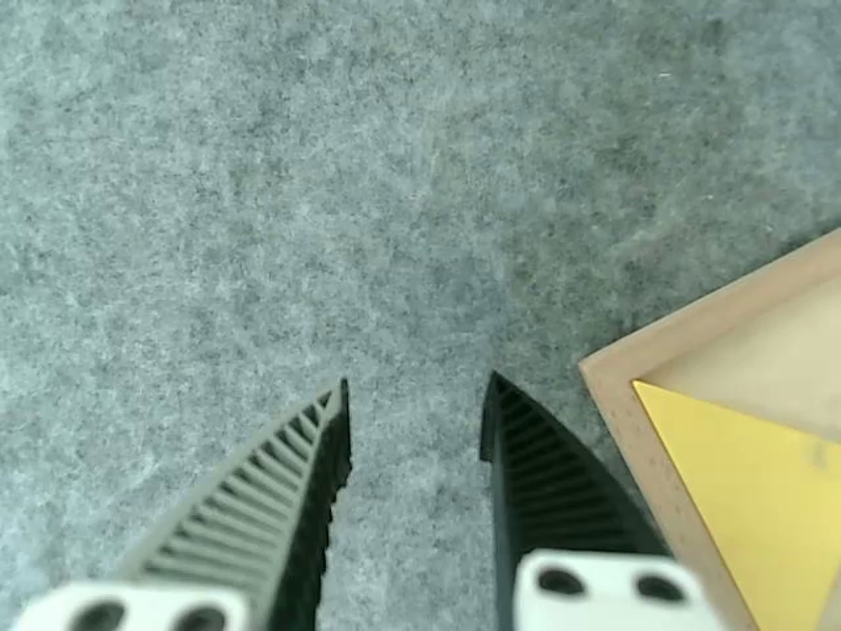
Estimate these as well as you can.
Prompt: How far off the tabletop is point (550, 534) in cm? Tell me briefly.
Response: Its height is 8.9 cm.

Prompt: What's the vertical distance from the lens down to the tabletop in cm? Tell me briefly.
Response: The camera is at 17.2 cm.

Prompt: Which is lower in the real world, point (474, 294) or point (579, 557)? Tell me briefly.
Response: Point (474, 294) is lower.

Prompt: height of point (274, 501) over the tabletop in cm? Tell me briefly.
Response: Its height is 8.2 cm.

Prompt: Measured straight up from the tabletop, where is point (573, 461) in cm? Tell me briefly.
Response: It's 7.2 cm up.

